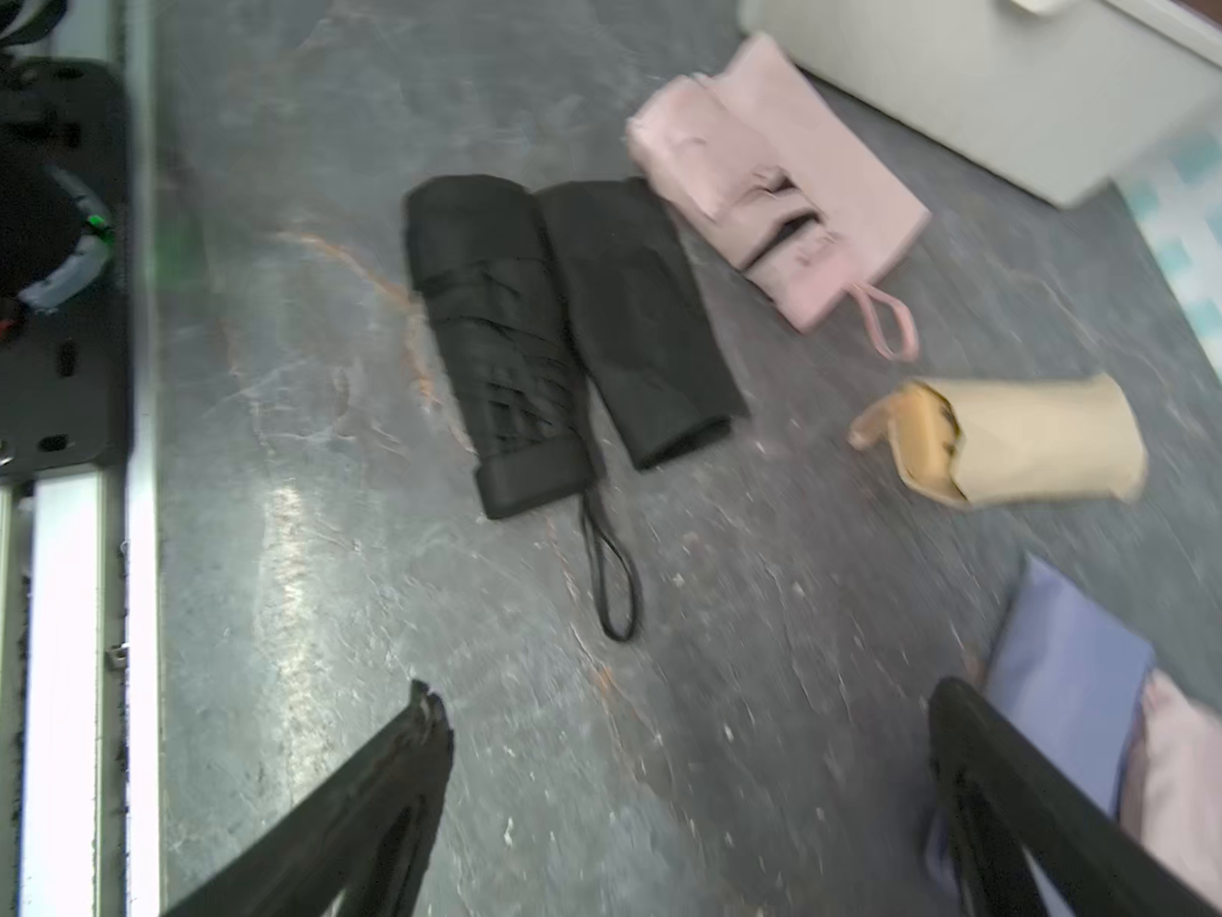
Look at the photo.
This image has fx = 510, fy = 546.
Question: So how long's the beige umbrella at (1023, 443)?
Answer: Best guess, 0.190 m.

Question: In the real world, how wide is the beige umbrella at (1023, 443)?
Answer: The beige umbrella at (1023, 443): about 0.071 m.

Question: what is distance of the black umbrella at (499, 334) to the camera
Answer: Maybe 0.242 m.

